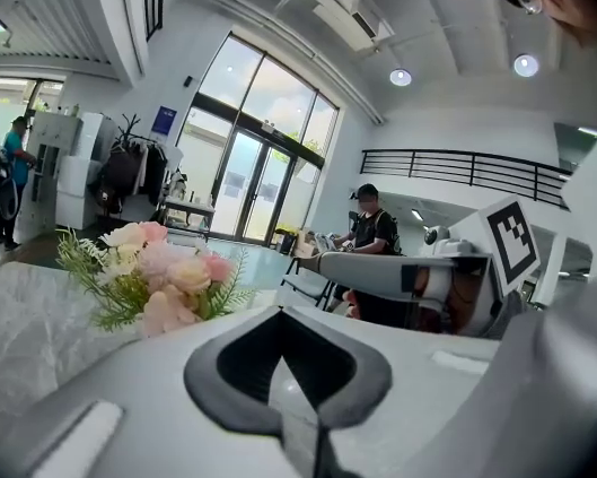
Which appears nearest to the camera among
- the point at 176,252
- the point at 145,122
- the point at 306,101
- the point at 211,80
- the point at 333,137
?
the point at 176,252

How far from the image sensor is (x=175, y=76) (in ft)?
5.448

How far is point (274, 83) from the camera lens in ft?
9.654

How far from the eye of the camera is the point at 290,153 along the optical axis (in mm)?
3738

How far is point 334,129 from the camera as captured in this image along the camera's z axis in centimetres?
422.8

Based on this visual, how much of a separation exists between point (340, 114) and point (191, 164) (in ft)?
13.645

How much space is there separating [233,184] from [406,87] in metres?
5.742

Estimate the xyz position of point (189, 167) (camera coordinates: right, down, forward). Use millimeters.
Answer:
(-2007, -1299, 2598)

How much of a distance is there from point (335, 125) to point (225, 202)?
12.089ft

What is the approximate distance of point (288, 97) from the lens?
3250mm

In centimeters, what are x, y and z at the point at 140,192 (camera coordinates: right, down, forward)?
(-231.8, -64.6, 184.5)

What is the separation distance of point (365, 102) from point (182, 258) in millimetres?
5590

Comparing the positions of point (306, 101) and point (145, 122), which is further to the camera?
point (306, 101)

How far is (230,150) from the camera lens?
2.956 m

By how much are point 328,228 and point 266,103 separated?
3.606 metres

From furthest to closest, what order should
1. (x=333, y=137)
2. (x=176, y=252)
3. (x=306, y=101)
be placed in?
(x=333, y=137) > (x=306, y=101) > (x=176, y=252)

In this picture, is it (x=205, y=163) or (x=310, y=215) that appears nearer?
(x=205, y=163)

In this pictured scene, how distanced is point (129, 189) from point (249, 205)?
232.6 centimetres

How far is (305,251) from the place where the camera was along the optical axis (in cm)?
395.1

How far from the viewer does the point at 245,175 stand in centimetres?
333.2

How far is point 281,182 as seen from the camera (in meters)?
3.876

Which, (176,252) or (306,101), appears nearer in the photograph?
(176,252)

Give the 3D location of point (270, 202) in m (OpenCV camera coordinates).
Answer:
(-0.652, -0.842, 3.874)
